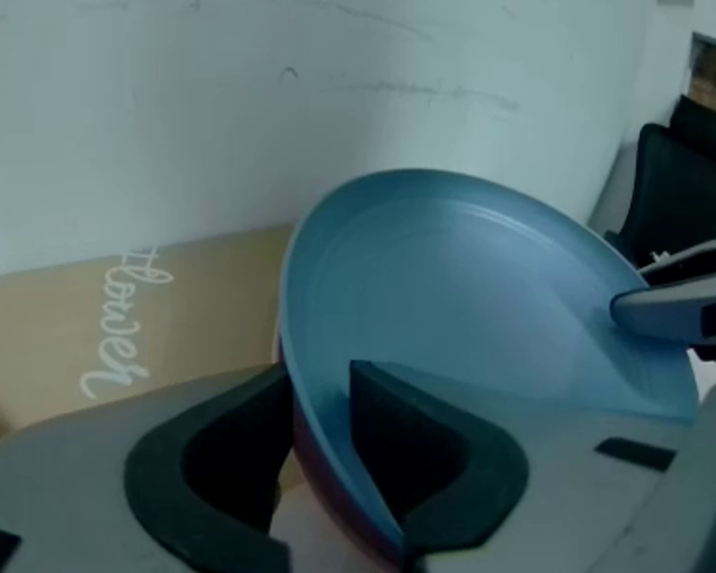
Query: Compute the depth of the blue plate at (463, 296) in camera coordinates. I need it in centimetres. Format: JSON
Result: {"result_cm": 17.3}
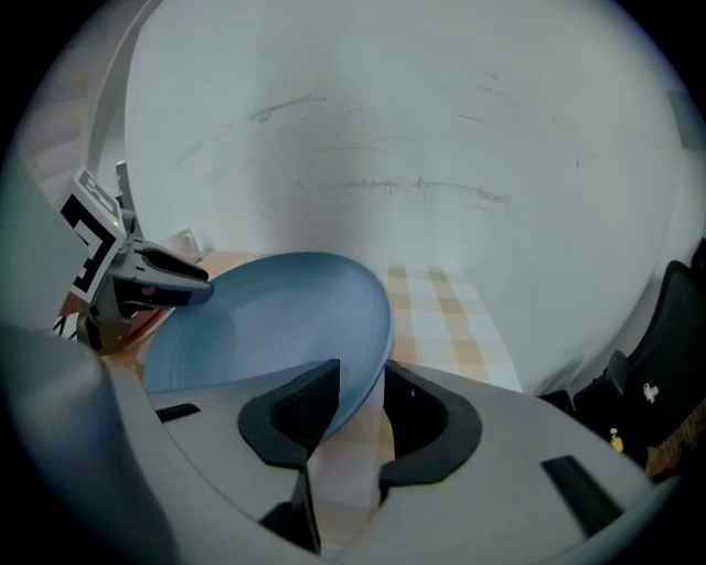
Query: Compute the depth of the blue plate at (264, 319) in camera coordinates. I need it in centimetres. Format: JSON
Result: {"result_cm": 17.1}
